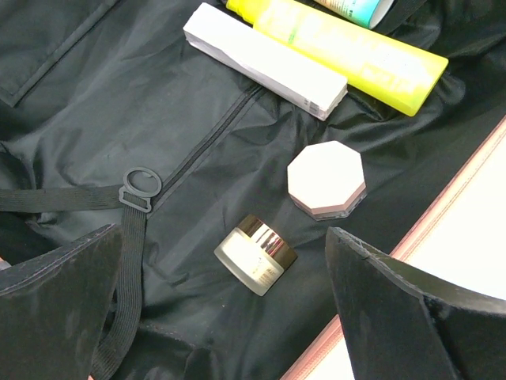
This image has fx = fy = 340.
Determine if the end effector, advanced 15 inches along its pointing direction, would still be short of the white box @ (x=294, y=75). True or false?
False
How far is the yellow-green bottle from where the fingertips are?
~8.3 inches
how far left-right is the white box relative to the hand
Right 2.2 inches
